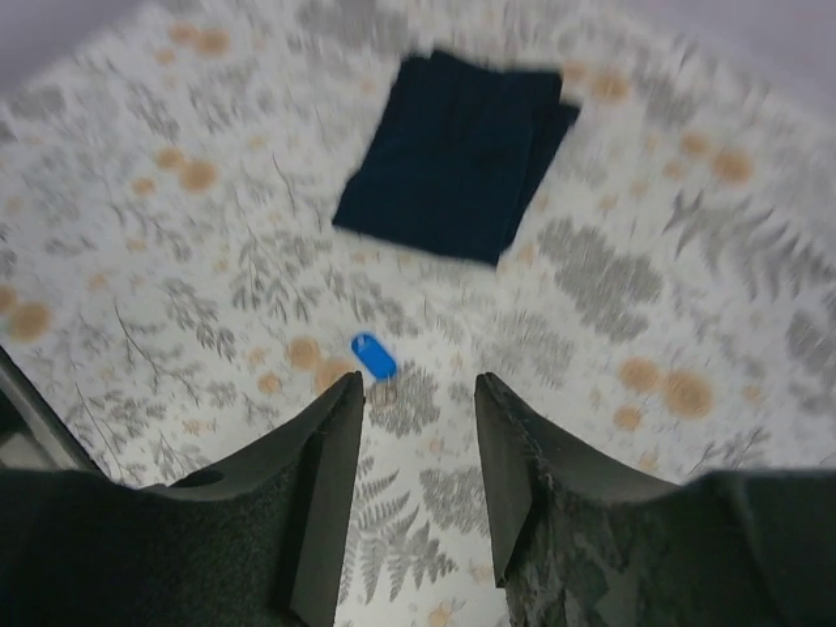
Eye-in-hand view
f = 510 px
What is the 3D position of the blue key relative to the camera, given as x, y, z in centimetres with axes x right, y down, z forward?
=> -4.0, 2.9, 42.8
